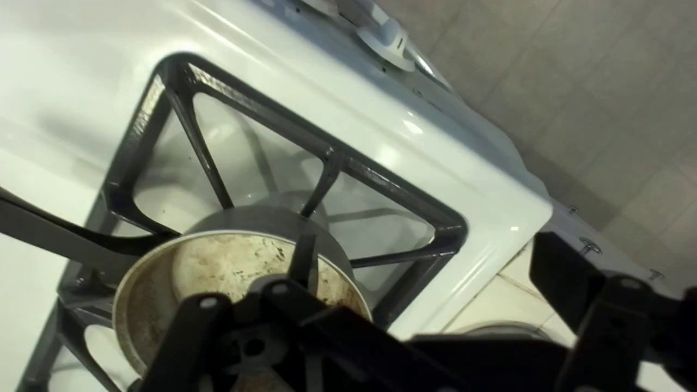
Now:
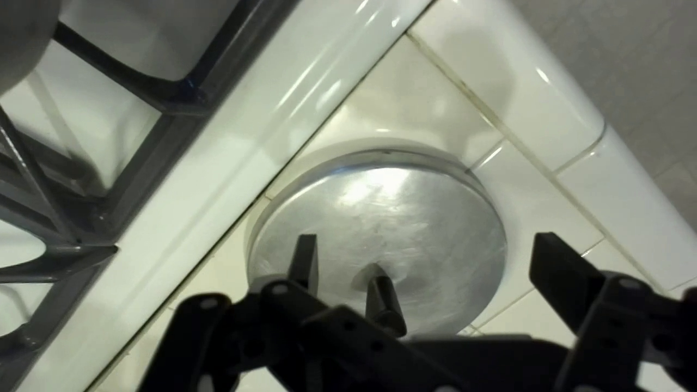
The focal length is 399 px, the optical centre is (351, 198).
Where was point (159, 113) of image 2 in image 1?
hidden
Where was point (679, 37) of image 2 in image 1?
[679, 93]
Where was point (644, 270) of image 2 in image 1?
hidden
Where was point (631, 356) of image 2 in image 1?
on the gripper
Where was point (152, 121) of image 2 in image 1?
hidden
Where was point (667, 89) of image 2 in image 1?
[678, 135]
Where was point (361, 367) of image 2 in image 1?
on the gripper
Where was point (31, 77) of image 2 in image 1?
hidden
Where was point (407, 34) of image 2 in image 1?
[500, 274]
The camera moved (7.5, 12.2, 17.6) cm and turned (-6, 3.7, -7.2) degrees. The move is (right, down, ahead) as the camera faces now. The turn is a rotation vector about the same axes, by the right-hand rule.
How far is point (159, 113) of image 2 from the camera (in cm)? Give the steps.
In image 1: hidden, so can't triangulate
Estimated depth ≈ 22.2 cm
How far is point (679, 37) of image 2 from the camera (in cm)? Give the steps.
In image 1: (679, 93)
Lens distortion: small
With the camera's turn undone = (679, 93) rotated by (6, -3.7, 7.2) degrees = (659, 94)
Disparity in y = 94 - 37 = 57 px
Pixels from centre = 94 - 198 = -104 px
Depth = (focal length · move down - pixels from centre · move ahead) / disparity = (399 · 12.2 - (-104) · 17.6) / 57 = (4867.8 - (-1830.4)) / 57 = 6698.2 / 57 = 117.5 cm
